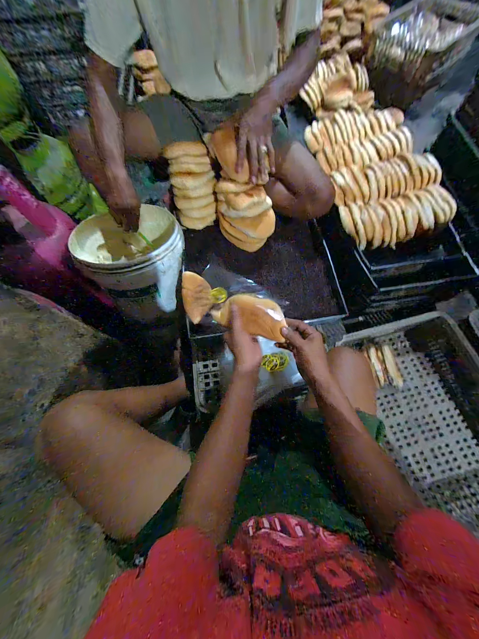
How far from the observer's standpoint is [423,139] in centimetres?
135.2

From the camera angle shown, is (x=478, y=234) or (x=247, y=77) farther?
(x=478, y=234)

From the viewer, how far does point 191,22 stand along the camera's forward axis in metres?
0.54

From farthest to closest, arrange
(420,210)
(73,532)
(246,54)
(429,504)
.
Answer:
(420,210) → (429,504) → (246,54) → (73,532)

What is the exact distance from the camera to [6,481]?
1.030ft

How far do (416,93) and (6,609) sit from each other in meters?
2.41

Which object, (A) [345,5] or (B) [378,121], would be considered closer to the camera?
(B) [378,121]

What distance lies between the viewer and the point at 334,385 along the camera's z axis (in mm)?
396

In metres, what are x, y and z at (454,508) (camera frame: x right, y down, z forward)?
(0.652, 0.572, 0.653)

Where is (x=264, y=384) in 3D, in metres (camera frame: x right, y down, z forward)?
(0.066, 0.170, 0.566)

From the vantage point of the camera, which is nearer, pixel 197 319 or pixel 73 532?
pixel 73 532

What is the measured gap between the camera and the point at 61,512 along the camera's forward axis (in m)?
0.38

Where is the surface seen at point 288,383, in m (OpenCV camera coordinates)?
(0.127, 0.167, 0.558)

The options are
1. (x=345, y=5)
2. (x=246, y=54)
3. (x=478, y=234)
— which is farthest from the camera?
(x=345, y=5)

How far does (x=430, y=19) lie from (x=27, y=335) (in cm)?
261.4

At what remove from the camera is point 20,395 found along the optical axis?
345 millimetres

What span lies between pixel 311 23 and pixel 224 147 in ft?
1.11

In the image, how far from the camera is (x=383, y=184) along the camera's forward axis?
2.622 feet

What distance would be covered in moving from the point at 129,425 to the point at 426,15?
267.9cm

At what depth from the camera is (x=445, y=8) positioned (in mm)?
1409

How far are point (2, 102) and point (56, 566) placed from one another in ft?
3.33

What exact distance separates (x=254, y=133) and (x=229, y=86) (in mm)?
251

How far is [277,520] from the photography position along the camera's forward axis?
311mm
